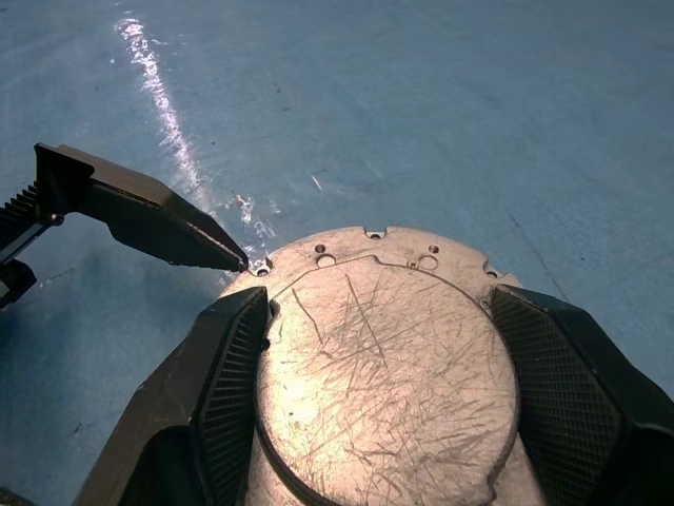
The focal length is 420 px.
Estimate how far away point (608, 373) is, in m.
0.064
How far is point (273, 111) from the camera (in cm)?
22.2
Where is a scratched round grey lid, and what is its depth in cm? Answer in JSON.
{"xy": [387, 387], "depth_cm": 8.5}
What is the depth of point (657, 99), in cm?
21.6
